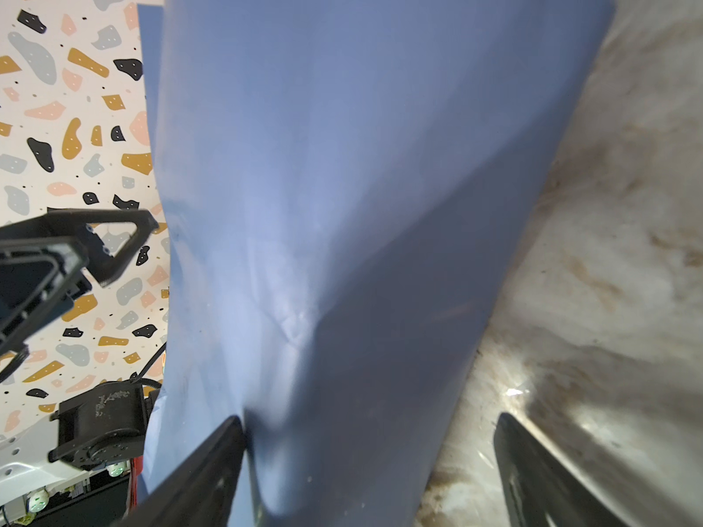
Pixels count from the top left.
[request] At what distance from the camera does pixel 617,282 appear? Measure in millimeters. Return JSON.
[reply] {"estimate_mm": 76}
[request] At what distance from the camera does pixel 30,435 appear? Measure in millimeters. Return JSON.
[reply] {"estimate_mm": 366}
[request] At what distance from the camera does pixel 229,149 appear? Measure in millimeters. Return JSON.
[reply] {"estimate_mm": 65}
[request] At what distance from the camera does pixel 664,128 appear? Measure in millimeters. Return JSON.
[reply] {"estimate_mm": 67}
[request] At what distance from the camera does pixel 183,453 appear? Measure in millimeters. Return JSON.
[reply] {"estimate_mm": 160}
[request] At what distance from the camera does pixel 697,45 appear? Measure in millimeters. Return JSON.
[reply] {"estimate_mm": 62}
